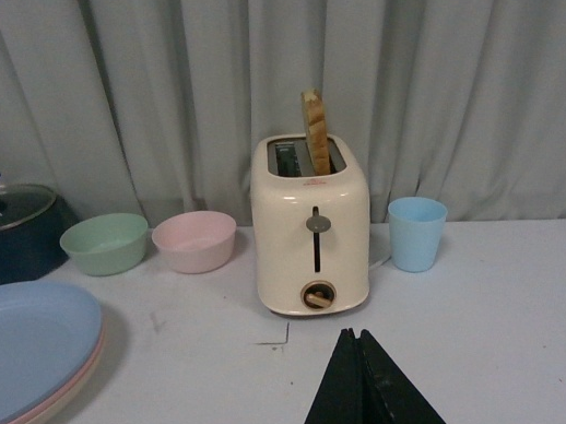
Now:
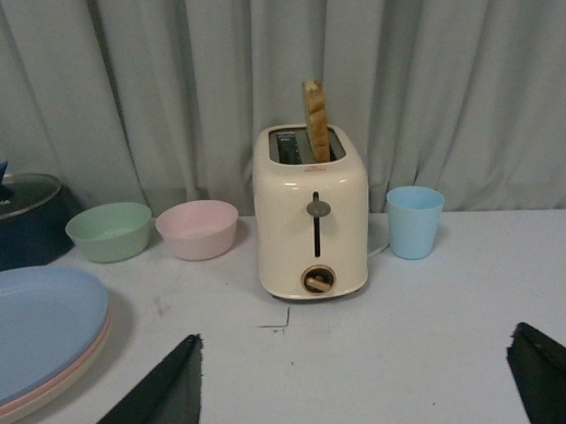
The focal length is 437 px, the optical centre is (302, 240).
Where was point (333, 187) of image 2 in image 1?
[334, 201]
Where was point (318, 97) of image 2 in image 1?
[317, 108]
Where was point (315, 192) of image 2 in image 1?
[314, 207]
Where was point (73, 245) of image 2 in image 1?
[68, 258]
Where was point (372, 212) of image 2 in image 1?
[373, 223]
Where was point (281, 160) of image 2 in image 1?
[280, 171]
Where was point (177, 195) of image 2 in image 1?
[174, 205]
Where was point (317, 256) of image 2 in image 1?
[317, 271]
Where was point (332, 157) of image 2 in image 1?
[332, 169]
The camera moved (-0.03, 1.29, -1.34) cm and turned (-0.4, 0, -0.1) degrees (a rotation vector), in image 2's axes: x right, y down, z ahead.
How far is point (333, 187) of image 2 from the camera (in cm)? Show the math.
Same point in image 1: (334, 201)
Lens distortion: small
Corrected for the turn = (334, 201) rotated by (0.4, 0, 0.1) degrees = (334, 198)
Shift in y = 198 - 187 = 11 px
Pixels from centre = 198 - 240 = -42 px
Depth = (focal length * move down - pixels from centre * move ahead) / shift = (437 * 1.29 - (-42) * (-1.34)) / 11 = (563.73 - 56.28) / 11 = 507.45 / 11 = 46.1 cm
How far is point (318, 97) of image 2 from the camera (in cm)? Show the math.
Same point in image 1: (317, 108)
Lens distortion: small
Corrected for the turn = (317, 108) rotated by (0.4, 0, 0.1) degrees = (317, 105)
Shift in y = 105 - 97 = 8 px, too small to triangulate
Estimated depth: about 49.5 cm
